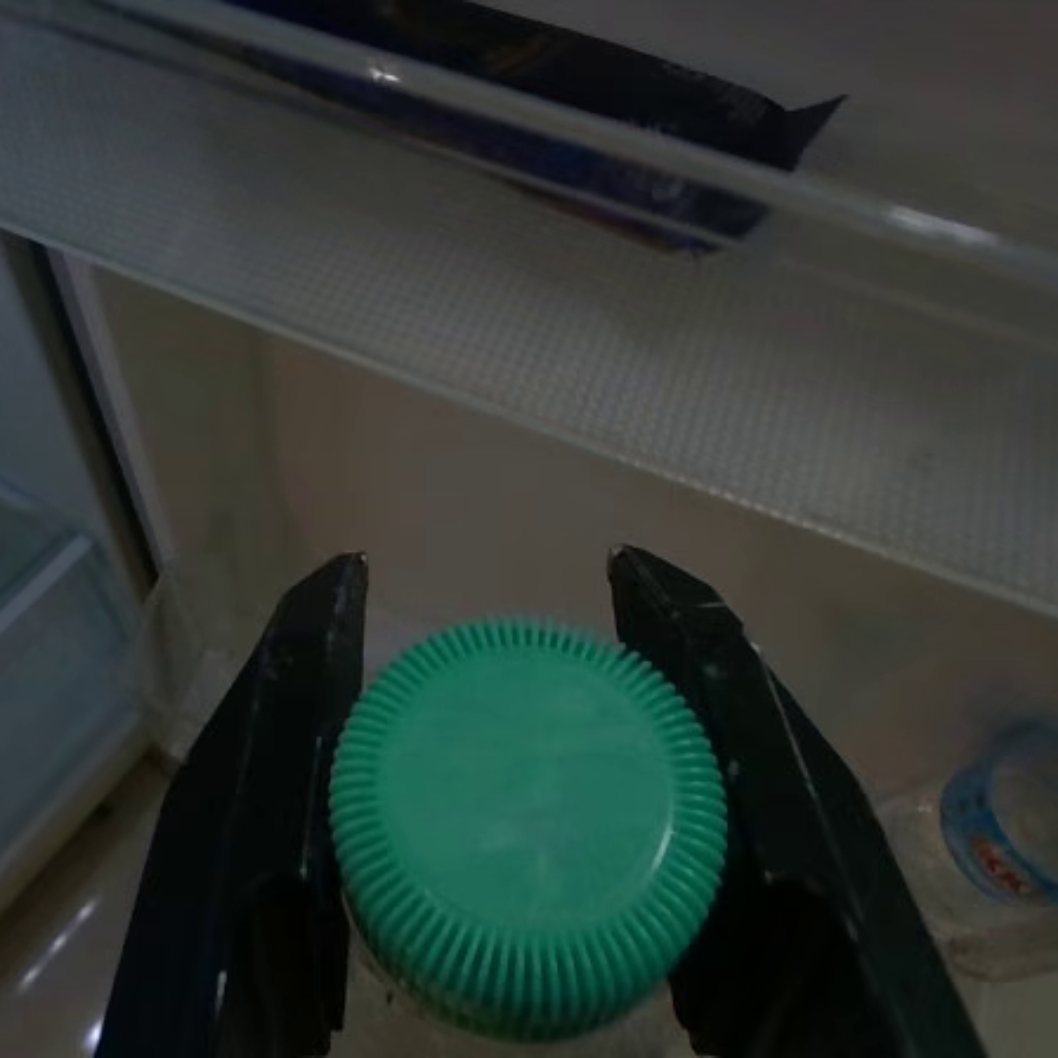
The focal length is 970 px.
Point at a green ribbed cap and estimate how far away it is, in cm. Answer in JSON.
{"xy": [527, 792], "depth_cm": 6.9}
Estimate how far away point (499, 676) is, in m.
0.074
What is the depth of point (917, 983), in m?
0.061
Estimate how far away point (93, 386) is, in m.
0.397
